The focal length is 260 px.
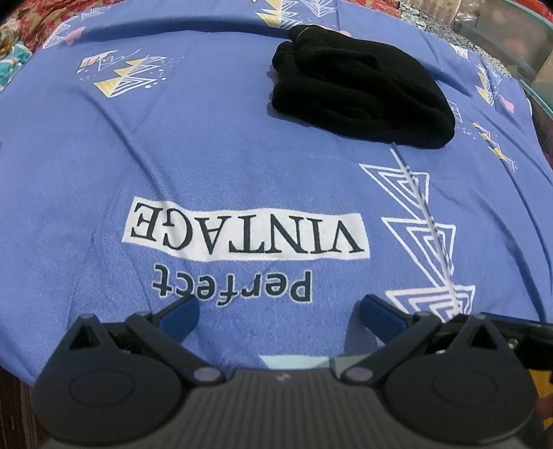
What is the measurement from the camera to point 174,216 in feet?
0.514

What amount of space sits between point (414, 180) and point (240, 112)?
18.0cm

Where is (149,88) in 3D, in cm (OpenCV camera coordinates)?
(-15.1, -16.6, 22.5)

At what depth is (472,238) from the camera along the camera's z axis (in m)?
0.192

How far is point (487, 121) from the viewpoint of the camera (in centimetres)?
39.7

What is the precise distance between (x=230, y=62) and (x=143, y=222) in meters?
0.269

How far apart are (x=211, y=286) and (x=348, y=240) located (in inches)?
3.71

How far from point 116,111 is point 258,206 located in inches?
7.27

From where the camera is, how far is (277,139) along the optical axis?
0.217 meters

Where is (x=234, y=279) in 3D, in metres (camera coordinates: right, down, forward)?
(-0.028, 0.025, 0.145)

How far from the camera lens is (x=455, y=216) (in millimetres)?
203

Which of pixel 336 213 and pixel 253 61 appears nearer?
pixel 336 213

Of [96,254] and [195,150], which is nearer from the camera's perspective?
[96,254]

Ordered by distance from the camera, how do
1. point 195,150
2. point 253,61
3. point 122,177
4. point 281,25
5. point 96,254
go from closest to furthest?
point 96,254
point 122,177
point 195,150
point 253,61
point 281,25

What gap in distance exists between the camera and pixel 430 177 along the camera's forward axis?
0.741 ft

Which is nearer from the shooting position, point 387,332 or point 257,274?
point 387,332

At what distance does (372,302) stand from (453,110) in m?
0.460

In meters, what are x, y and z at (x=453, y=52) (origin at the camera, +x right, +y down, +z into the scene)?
(0.459, -0.494, 0.437)

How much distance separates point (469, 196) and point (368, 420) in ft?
0.855

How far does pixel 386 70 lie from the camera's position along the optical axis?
0.671 ft

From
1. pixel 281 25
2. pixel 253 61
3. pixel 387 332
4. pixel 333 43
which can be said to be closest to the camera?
pixel 387 332

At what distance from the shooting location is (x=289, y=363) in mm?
124

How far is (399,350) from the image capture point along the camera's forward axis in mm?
67
